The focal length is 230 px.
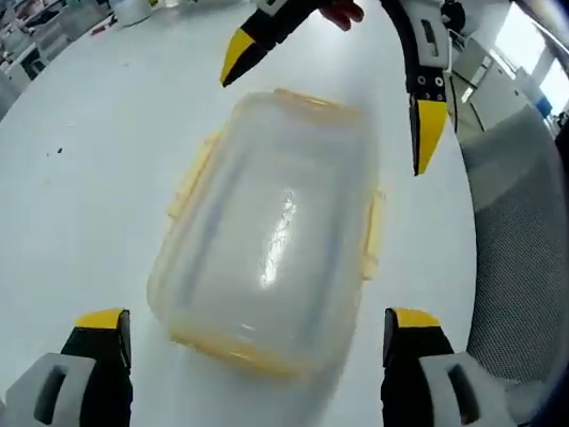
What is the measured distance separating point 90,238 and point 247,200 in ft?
0.563

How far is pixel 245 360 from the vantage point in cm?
15.1

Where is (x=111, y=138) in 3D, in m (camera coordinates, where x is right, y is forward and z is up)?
(-0.217, 0.214, 0.094)

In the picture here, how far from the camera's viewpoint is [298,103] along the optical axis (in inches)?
10.13

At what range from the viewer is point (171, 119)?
0.230 m

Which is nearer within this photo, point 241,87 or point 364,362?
point 364,362

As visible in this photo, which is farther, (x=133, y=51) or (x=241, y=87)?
(x=133, y=51)

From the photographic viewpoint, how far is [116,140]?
0.699ft

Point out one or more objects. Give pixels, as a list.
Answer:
- white table [70,194]

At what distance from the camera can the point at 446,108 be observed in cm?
10.4

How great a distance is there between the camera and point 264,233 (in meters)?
0.192

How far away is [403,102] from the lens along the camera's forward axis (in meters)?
0.294

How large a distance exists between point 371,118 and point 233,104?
6.98 inches

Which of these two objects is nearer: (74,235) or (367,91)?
(74,235)

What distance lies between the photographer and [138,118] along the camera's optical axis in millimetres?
229

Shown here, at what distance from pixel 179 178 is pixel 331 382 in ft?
0.768

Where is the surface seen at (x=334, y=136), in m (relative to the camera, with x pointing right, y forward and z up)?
(0.057, 0.242, 0.086)

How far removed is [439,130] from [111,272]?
283mm
